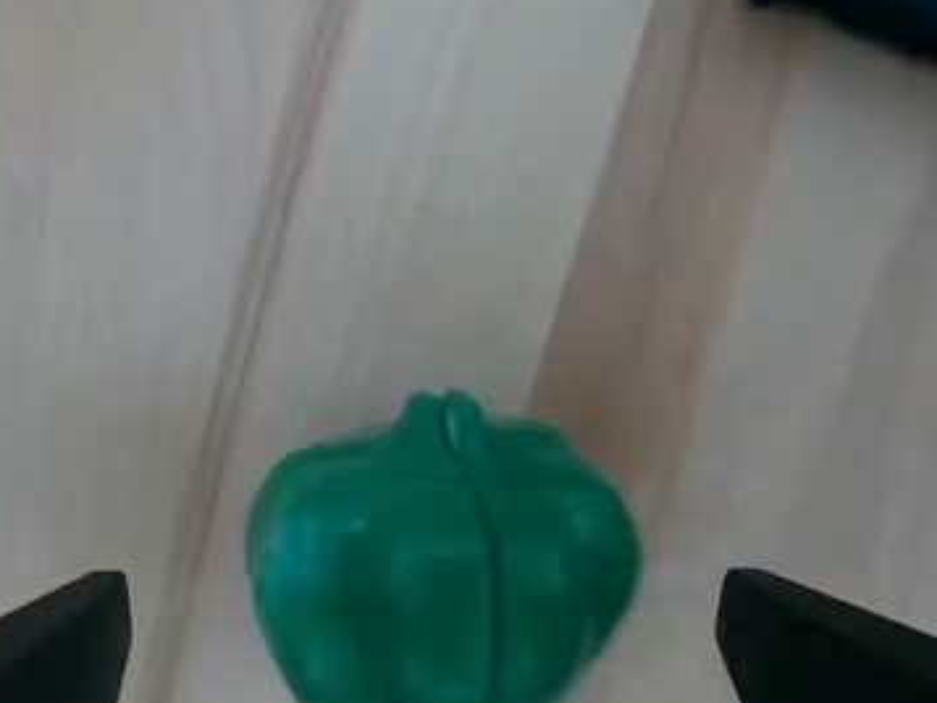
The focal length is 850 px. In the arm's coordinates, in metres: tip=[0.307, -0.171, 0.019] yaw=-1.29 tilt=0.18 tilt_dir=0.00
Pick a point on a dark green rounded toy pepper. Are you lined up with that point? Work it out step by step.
Dark green rounded toy pepper: at (444, 609)
Where the gripper would land: (433, 612)
Gap right in the picture ≈ 0.001 m
Gap up in the picture ≈ 0.001 m
Picture right, in the arm's axes = (cos(yaw), sin(yaw)) = (cos(-1.29), sin(-1.29)) = (0.277, -0.961)
Picture up, in the arm's axes = (-sin(yaw), cos(yaw)) = (0.961, 0.277)
Move = gap right × picture right + gap up × picture up = 0.001 × (0.277, -0.961) + 0.001 × (0.961, 0.277) = (0.001, -0.001) m
New position = tip + move = (0.307, -0.171) + (0.001, -0.001) = (0.308, -0.172) m
Distance to move = √(0.001² + (-0.001)²) = 0.001 m
Lined up (within 0.02 m)? 0.001 < 0.02, so yes
